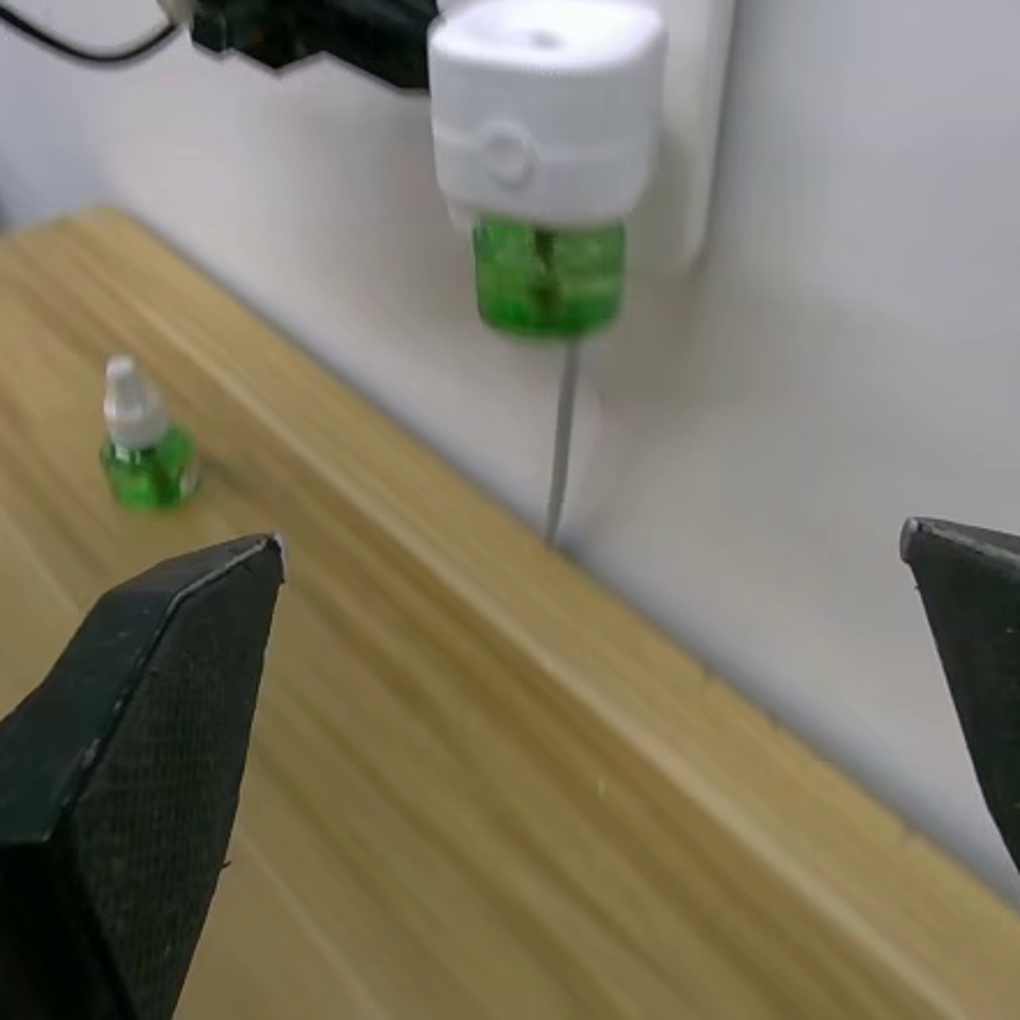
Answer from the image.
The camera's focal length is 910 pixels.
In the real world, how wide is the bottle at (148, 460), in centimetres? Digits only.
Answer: 4.0
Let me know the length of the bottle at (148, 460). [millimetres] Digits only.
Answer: 70
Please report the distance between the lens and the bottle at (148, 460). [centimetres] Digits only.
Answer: 49.0
